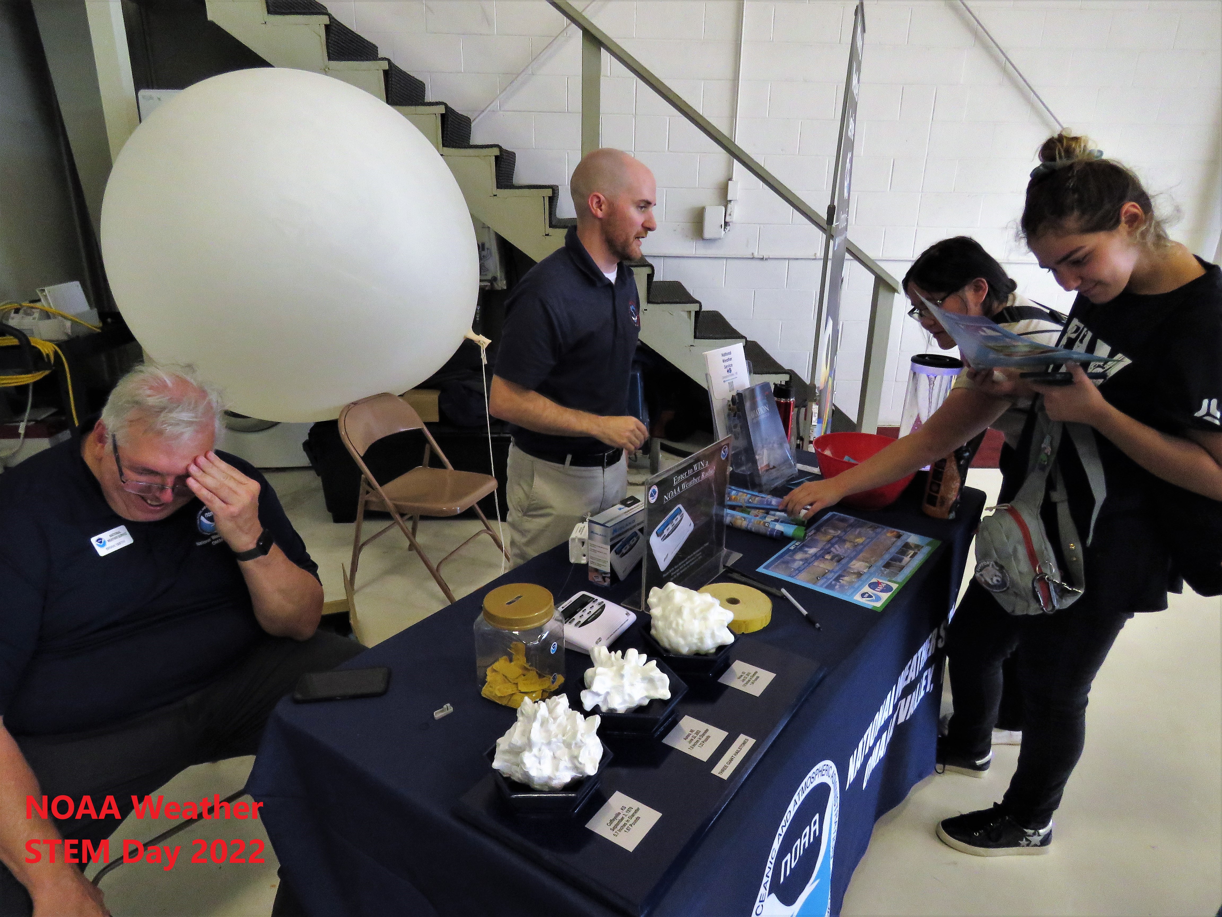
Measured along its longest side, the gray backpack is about 0.35 metres.
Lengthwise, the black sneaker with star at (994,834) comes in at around 0.24 metres.
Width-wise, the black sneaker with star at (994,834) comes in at 0.11 metres.
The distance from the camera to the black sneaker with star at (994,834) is 1.82 metres.
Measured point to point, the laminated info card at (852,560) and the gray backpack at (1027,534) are 0.30 metres apart.
